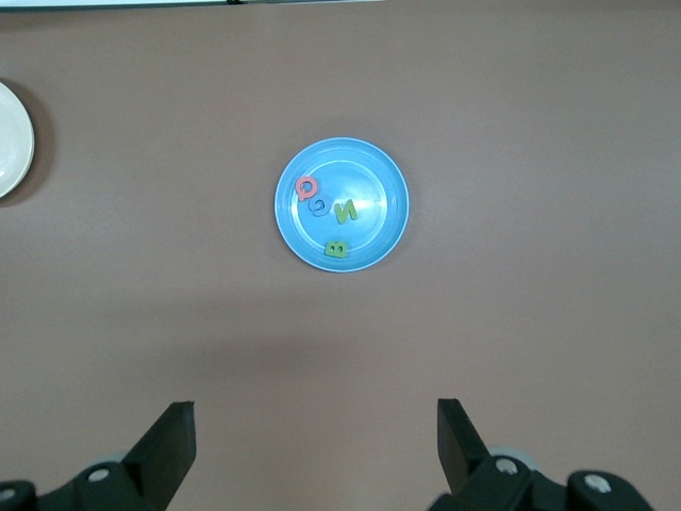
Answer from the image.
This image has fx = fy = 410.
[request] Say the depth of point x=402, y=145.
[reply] 62.8 centimeters.
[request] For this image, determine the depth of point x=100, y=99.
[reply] 62.6 centimeters.
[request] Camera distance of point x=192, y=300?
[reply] 63.7 centimeters.
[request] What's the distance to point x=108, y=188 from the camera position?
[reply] 63.1 centimeters.
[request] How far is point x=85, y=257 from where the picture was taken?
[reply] 63.5 centimeters.
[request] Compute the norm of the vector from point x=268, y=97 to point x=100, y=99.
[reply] 25.9 centimeters.
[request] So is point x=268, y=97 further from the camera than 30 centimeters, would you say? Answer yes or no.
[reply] Yes.
